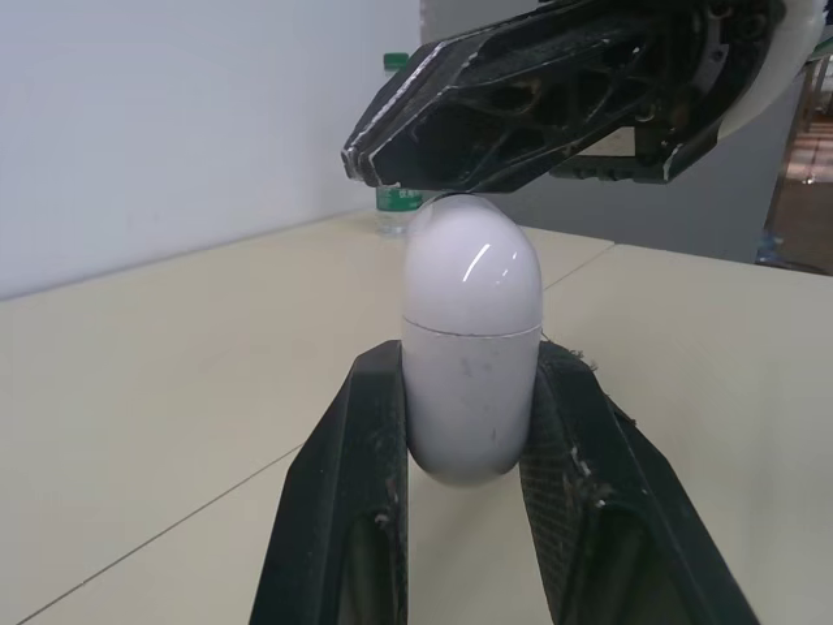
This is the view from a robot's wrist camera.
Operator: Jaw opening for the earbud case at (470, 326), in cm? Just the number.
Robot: 2.0
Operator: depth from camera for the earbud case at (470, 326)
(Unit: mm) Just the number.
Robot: 69
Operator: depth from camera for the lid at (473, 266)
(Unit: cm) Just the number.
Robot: 7.0
